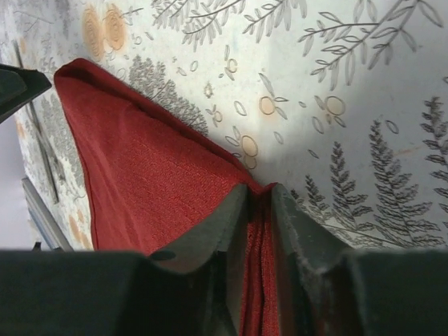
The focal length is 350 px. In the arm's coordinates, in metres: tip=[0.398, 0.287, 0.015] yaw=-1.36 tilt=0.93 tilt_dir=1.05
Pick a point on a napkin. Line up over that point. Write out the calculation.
Napkin: at (151, 183)
Going straight down, the gripper lands at: (275, 183)
Gap right in the image ≈ -0.096 m
Gap up in the image ≈ -0.025 m
Image right, in the arm's axes = (cos(yaw), sin(yaw)) = (cos(-1.36), sin(-1.36)) = (0.209, -0.978)
Image up, in the arm's axes = (-sin(yaw), cos(yaw)) = (0.978, 0.209)
Move = gap right × image right + gap up × image up = -0.096 × (0.209, -0.978) + (-0.025) × (0.978, 0.209) = (-0.045, 0.089) m
Target = tip + move = (0.398, 0.287) + (-0.045, 0.089) = (0.353, 0.376) m
Distance to move = √((-0.045)² + 0.089²) = 0.100 m
Lined up before the move (within 0.02 m)? 0.100 ≥ 0.02, so no
